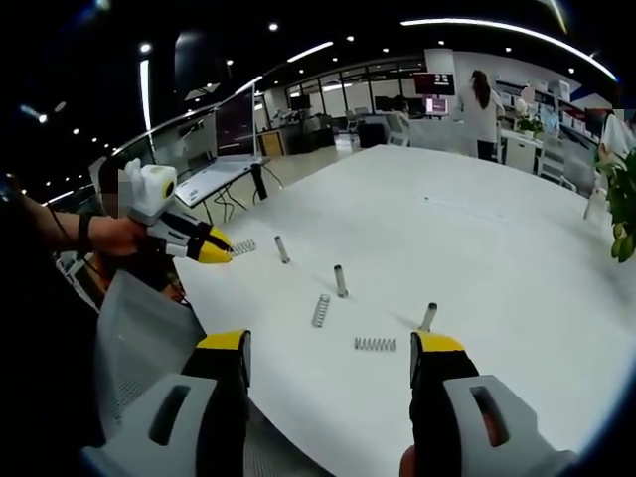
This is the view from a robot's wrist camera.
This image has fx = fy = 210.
What's the distance to the surface at <333, 392> from the camera position in inches?

About 7.9 inches

how far away is the surface at <316, 114> from the camera in this shot
(in inches)

About 196.0 inches

How far into the scene is the surface at <328, 219>, counting from the camera in inches?

About 20.4 inches

Between the surface at <153, 196> and the surface at <238, 186>, which is at greater depth?

The surface at <238, 186>

